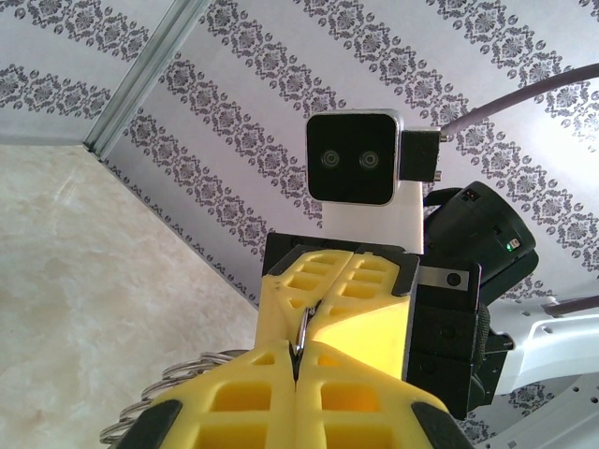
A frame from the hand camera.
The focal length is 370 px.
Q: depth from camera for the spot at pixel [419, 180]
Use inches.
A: 6.5 inches
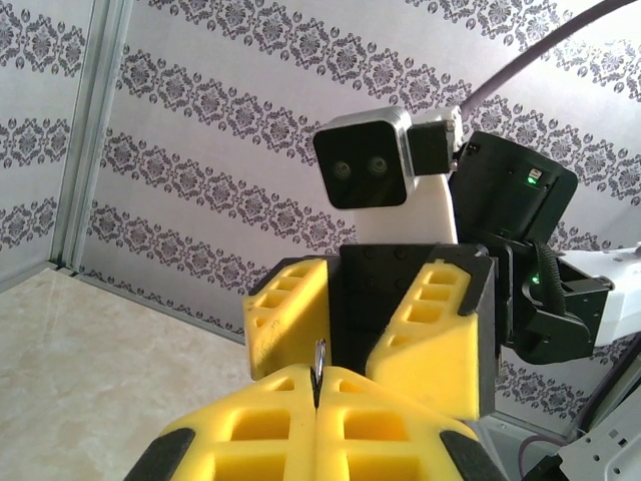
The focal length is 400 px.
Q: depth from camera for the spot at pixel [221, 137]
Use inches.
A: 25.3 inches
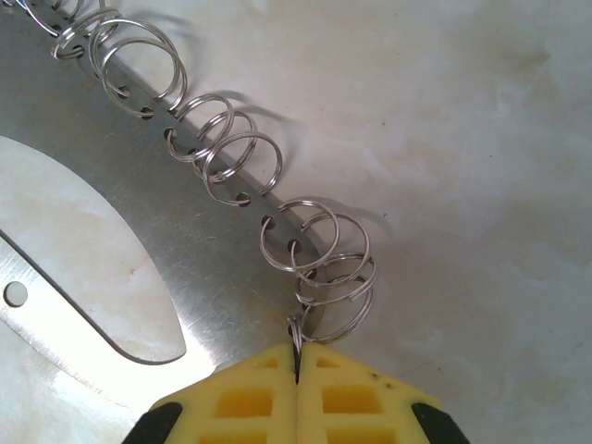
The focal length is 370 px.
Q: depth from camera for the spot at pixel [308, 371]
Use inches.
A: 2.9 inches
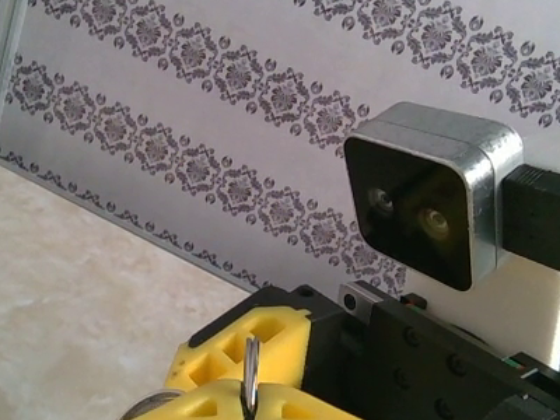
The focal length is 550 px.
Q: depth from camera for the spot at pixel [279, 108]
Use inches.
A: 25.7 inches
